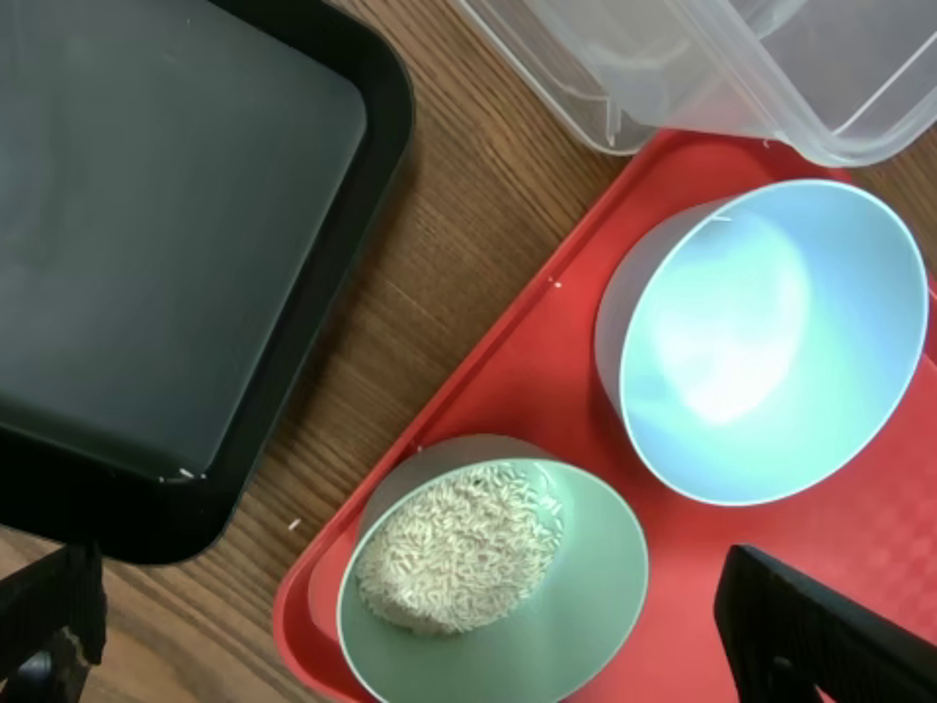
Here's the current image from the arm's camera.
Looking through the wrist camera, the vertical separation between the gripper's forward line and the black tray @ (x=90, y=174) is 1.3 inches up.
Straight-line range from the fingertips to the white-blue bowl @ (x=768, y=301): 9.1 inches.
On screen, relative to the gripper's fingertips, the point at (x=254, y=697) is lower.
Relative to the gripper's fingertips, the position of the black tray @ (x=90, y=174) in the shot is higher.
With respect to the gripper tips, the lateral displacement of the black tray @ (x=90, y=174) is 4.2 inches left.
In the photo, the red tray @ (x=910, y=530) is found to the right of the gripper.
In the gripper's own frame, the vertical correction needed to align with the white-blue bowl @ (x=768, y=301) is 1.0 inches down.
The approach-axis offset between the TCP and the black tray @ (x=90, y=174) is 5.6 inches.
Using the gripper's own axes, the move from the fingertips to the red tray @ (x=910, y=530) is 10.0 inches right, 5.9 inches down and 7.1 inches forward.
